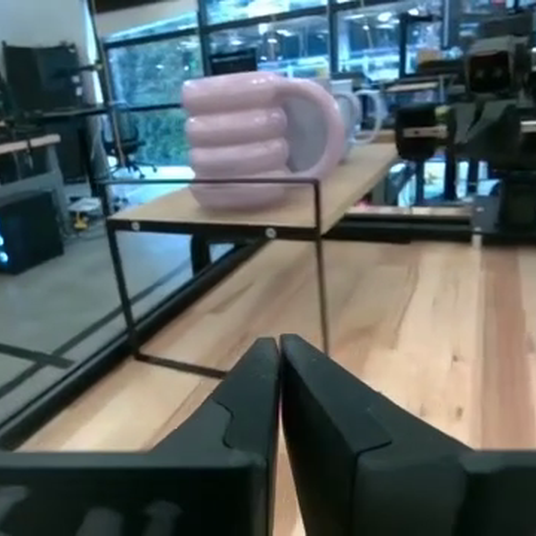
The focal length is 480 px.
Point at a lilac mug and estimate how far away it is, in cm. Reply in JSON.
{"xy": [233, 103], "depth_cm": 38.3}
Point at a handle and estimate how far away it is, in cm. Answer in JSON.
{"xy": [302, 88], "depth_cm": 36.9}
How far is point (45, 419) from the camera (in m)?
0.408
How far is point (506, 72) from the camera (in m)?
0.491
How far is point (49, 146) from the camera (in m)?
3.587
